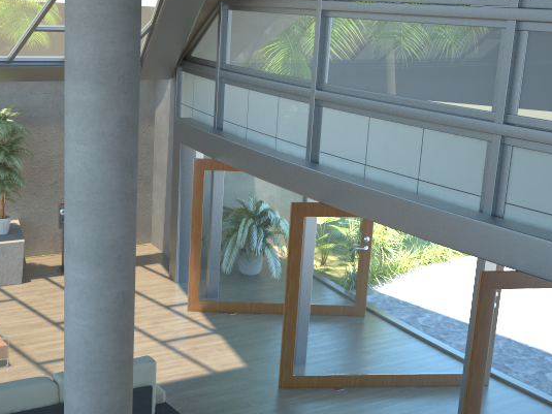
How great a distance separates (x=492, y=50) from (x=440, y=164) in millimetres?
1082

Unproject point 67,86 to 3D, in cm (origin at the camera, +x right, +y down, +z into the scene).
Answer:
(-104, -60, 452)

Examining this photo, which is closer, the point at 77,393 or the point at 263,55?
the point at 77,393

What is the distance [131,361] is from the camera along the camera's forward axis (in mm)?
4921

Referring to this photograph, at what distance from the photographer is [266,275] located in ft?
38.2

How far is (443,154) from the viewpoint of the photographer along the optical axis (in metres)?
8.03

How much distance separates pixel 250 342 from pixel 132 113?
21.3 ft

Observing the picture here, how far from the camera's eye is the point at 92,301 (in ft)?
15.4

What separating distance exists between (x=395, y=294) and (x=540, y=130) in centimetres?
290

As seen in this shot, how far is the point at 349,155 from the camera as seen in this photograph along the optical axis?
9.13 metres

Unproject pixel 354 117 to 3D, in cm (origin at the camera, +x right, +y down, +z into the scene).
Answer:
(75, -87, 902)

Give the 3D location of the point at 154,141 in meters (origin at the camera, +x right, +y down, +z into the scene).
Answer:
(-1.91, -1.02, 14.34)

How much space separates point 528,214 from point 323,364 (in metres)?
3.07

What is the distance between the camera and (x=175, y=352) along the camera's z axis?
403 inches

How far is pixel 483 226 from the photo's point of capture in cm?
733

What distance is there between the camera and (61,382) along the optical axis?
7.09 m

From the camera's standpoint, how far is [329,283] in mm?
9327

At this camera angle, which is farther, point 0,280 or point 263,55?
point 0,280

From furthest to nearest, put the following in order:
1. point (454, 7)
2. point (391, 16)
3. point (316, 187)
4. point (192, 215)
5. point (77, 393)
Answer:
1. point (192, 215)
2. point (316, 187)
3. point (391, 16)
4. point (454, 7)
5. point (77, 393)

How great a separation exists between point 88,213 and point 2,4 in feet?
20.5

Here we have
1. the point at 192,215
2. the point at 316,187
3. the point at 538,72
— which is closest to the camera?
the point at 538,72

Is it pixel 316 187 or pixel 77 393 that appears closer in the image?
pixel 77 393

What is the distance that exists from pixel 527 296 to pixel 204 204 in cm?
507
